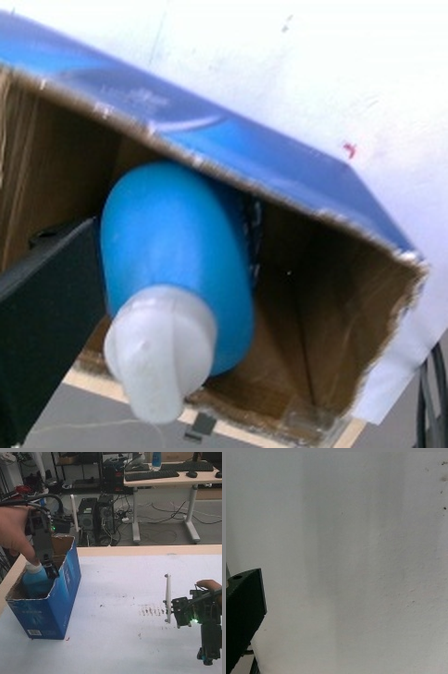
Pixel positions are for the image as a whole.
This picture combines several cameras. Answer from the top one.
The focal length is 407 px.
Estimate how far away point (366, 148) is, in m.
0.291
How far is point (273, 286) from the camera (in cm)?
29.2
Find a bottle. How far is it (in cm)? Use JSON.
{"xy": [172, 253], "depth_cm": 13.1}
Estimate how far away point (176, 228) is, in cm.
13.3
